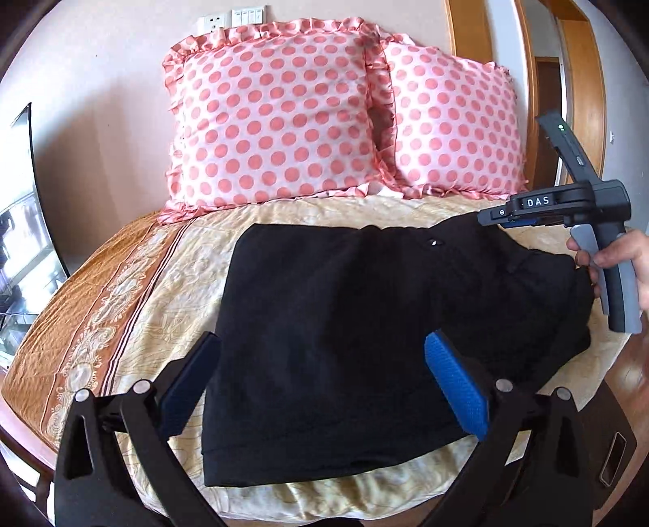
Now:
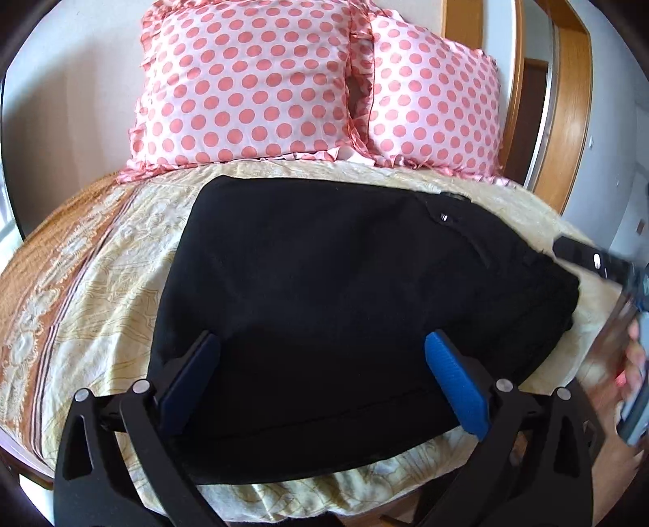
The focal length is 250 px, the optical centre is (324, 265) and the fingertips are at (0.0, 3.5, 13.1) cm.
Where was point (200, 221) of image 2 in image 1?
[242, 269]
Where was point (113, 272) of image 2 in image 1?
[167, 315]
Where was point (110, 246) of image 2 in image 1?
[161, 290]
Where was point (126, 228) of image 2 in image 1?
[174, 272]
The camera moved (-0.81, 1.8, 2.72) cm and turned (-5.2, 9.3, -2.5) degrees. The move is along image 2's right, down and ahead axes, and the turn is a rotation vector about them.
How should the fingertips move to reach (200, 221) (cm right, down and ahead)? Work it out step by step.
Same point in image 1: (242, 269)
Lens distortion: too large to triangulate
Estimated depth ≈ 17.0 cm
Right of the camera ≈ -9.3 cm
Down from the camera ≈ -3.3 cm
From the fingertips = (right, down, depth) - fingertips = (-9.3, -3.3, 17.0) - (0.0, 3.5, 13.1) = (-9.3, -6.8, 3.9) cm
Between the fingers? no
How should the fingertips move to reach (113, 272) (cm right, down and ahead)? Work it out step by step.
Same point in image 1: (167, 315)
Lens distortion: too large to triangulate
Estimated depth ≈ 15.6 cm
Right of the camera ≈ -18.0 cm
Down from the camera ≈ 0.6 cm
From the fingertips = (right, down, depth) - fingertips = (-18.0, 0.6, 15.6) - (0.0, 3.5, 13.1) = (-18.0, -2.9, 2.5) cm
Between the fingers? no
